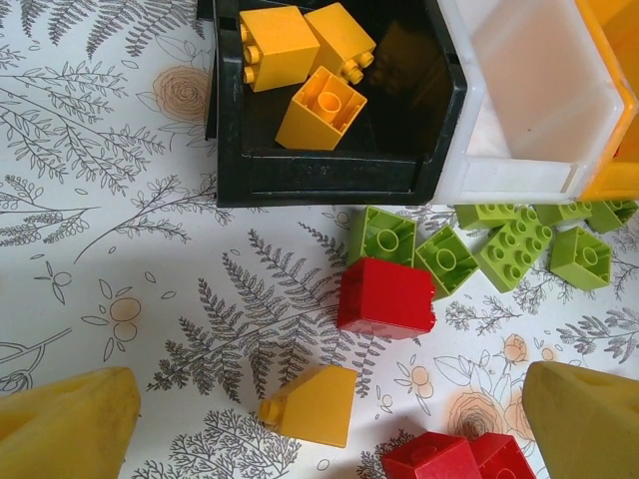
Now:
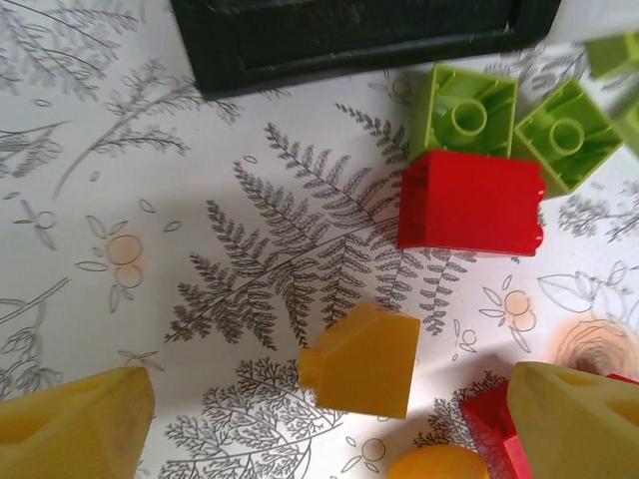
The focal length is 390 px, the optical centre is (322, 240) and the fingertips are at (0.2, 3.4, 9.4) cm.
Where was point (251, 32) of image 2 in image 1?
[260, 170]
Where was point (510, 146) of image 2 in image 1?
[413, 261]
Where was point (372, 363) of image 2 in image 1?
[323, 401]
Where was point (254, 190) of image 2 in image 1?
[235, 274]
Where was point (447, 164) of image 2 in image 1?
[375, 266]
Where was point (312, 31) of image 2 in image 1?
[296, 175]
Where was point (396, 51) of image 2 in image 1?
[346, 194]
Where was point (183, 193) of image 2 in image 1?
[180, 270]
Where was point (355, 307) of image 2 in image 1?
[304, 370]
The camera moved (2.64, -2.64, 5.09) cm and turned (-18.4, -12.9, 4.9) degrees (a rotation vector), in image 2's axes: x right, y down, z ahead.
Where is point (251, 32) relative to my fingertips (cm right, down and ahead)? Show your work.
Match in image 1: (260, 170)
Lens distortion: small
Without the rotation = (260, 170) rotated by (18.4, 12.9, -4.9) degrees = (335, 32)
Shift in x = 335 - 251 = 84 px
Pixels from centre = 335 - 322 = 13 px
Depth = (focal length × move right - pixels from centre × move ahead) / shift = (390 × 2.64 - 13 × 5.09) / 84 = (1029.6 - 66.17) / 84 = 963.43 / 84 = 11.5 cm
Right of the camera = (x - centre x) × depth / focal length = (251 - 322) × 11.5 / 390 = -2.1 cm
Down from the camera = (y - centre y) × depth / focal length = (32 - 240) × 11.5 / 390 = -6.1 cm
From the fingertips = (right, down, depth) - fingertips = (-2.1, -6.1, 11.5) - (0.2, 3.4, 9.4) = (-2.3, -9.5, 2.1) cm
Would closing now pinch that exact spot? no
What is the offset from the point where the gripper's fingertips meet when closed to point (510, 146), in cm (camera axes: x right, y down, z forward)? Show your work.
Match in image 1: (413, 261)
Lens distortion: small
Without the rotation = (413, 261) rotated by (18.4, 12.9, -4.9) degrees = (515, 116)
Shift in y = 116 - 146 = -30 px
Pixels from centre = 116 - 240 = -124 px
Depth = (focal length × move down - pixels from centre × move ahead) / shift = (390 × (-2.64) - (-124) × 5.09) / (-30) = (-1029.6 - (-631.16)) / (-30) = -398.44 / (-30) = 13.3 cm
Right of the camera = (x - centre x) × depth / focal length = (510 - 322) × 13.3 / 390 = 6.4 cm
Down from the camera = (y - centre y) × depth / focal length = (146 - 240) × 13.3 / 390 = -3.2 cm
From the fingertips = (right, down, depth) - fingertips = (6.4, -3.2, 13.3) - (0.2, 3.4, 9.4) = (6.2, -6.6, 3.9) cm
Would closing now pinch that exact spot? no
